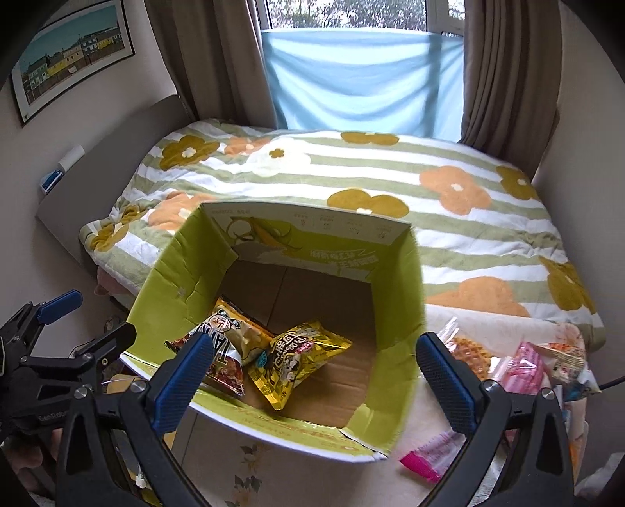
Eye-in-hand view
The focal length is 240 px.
From where this photo was taken, how far away is the surface at (x=154, y=331)? [cm] Answer in a sentence.
=> I'd say 25.1 centimeters.
Can you tell how far the surface at (x=138, y=260) is from the camera? [cm] Tell me briefly.
=> Approximately 56.8 centimeters.
Need to know if the surface at (x=354, y=134) is further from the camera than the surface at (x=370, y=422). Write 1 for yes and 0 for no.
=> 1
Which is closer to where the photo was taken from, the surface at (x=331, y=92) or the surface at (x=232, y=416)? Answer in a sentence.
=> Pretty sure it's the surface at (x=232, y=416).
In this picture, how far from the camera is the surface at (x=179, y=158)? [cm] Answer in a sentence.
=> The depth is 86.0 centimeters.
